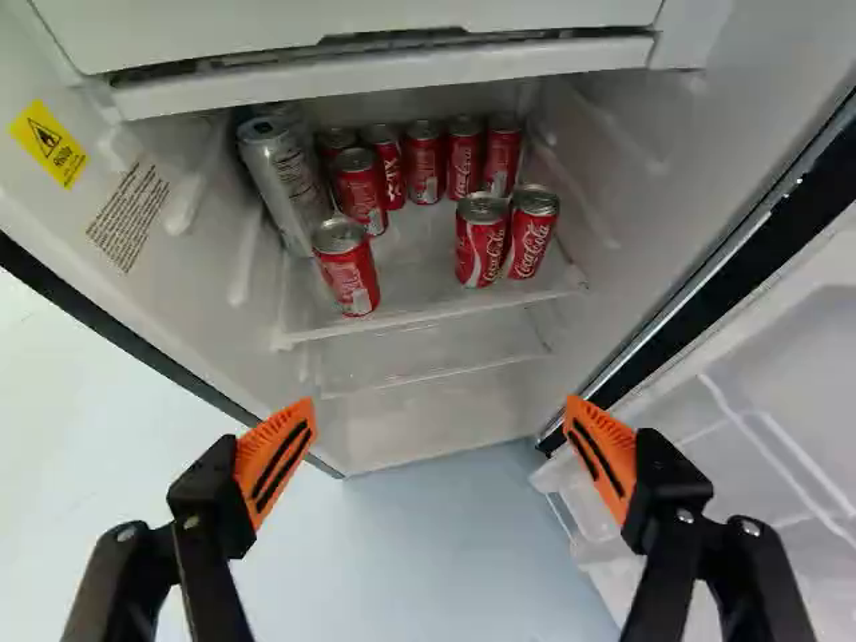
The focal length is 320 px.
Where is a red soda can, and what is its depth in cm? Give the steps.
Pixel: (340, 240)
Endpoints: (331, 218), (366, 313)
Size in the image = √((366 − 331)² + (313 − 218)²) = 101 px
True size ≈ 11.0 cm
Depth = focal length × true size ÷ size in the image = 320 × 11.0 ÷ 101 = 34.9 cm
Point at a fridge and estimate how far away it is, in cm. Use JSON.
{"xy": [688, 301], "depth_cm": 28.7}
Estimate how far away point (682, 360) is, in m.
0.235
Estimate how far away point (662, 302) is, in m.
0.314
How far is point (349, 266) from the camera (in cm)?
32.2
